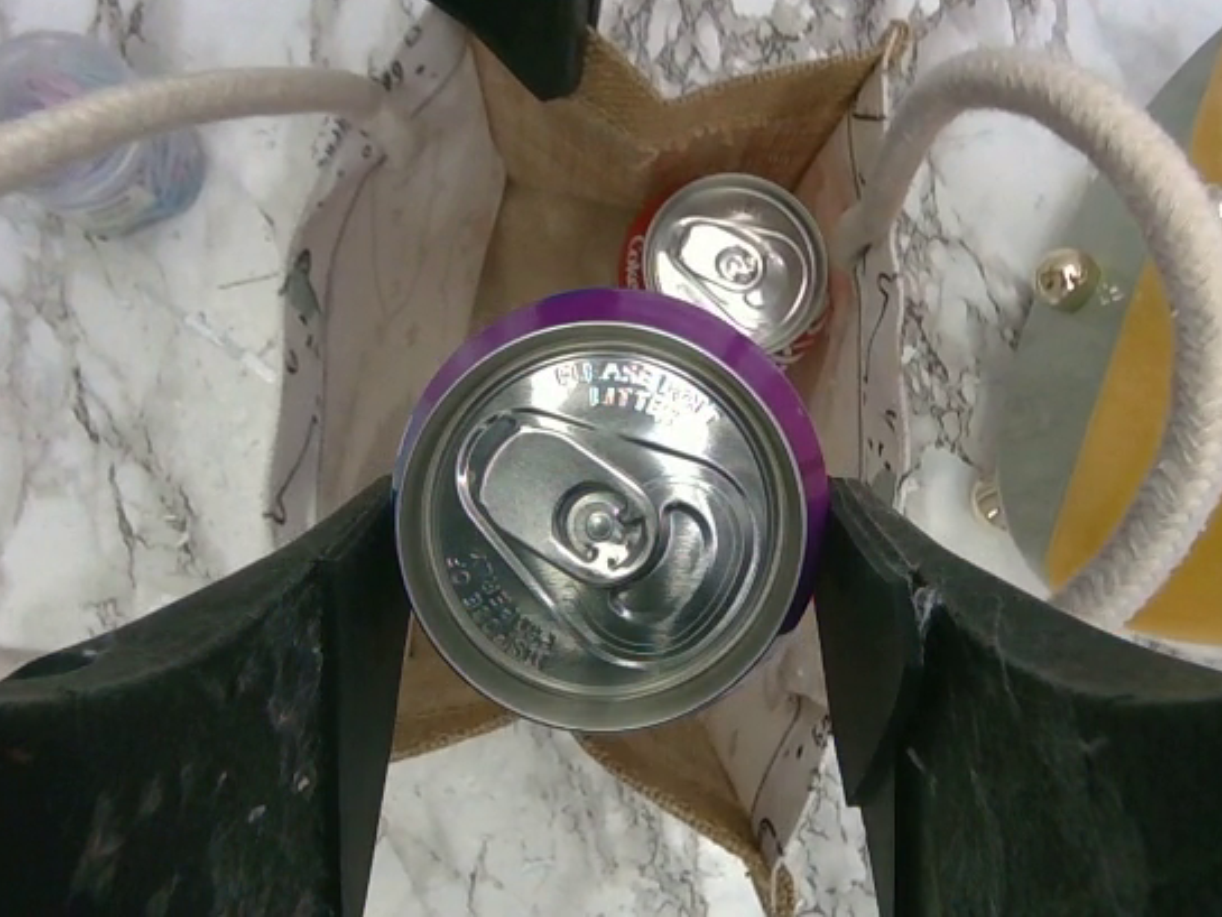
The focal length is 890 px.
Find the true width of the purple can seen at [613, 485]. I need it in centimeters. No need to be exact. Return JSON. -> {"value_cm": 6}
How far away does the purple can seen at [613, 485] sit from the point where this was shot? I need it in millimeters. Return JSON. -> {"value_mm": 118}
